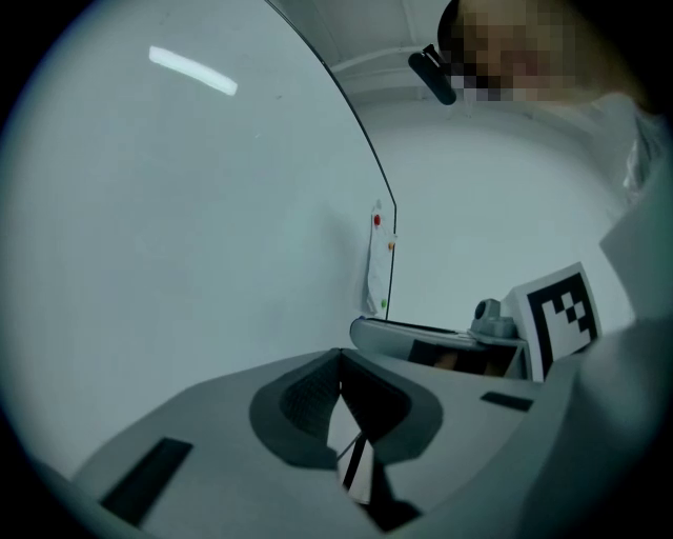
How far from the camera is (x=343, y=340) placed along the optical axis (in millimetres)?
275

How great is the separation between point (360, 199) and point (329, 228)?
0.467 feet

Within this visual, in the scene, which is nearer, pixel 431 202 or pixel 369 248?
pixel 369 248

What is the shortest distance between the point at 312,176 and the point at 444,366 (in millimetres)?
243

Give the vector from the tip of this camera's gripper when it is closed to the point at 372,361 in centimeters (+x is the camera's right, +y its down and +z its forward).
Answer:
(1.3, 0.1, -2.5)

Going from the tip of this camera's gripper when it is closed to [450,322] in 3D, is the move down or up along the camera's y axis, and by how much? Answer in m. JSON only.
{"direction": "down", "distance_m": 0.183}

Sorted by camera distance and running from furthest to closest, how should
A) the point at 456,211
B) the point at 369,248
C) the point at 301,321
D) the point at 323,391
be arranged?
the point at 456,211 > the point at 369,248 > the point at 301,321 > the point at 323,391

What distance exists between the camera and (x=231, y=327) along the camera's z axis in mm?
113

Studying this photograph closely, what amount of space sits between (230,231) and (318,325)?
6.28 inches

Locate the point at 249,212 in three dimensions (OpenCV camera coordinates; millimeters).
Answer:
(-78, -52, 125)

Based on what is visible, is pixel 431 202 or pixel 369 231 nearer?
pixel 369 231

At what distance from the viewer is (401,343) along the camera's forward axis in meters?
0.106

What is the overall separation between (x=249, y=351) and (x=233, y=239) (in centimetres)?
10.0

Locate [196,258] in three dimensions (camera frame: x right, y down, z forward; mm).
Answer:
(-100, -9, 90)

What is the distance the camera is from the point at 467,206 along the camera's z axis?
2.327 feet

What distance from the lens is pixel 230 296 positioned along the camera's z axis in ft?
0.373

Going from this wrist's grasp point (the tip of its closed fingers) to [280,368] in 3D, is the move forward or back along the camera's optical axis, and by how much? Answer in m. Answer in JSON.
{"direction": "back", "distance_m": 0.036}

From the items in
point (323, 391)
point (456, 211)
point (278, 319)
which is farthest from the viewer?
point (456, 211)

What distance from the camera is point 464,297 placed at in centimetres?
61.8

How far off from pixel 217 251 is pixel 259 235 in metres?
0.041

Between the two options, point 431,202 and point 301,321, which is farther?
point 431,202

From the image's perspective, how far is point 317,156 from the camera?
19.8 cm

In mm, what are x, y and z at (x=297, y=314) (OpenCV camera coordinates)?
(-48, 51, 179)

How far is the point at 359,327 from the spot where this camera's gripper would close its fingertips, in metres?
0.029

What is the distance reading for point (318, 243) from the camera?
0.210 meters

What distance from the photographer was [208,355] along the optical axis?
0.309 feet
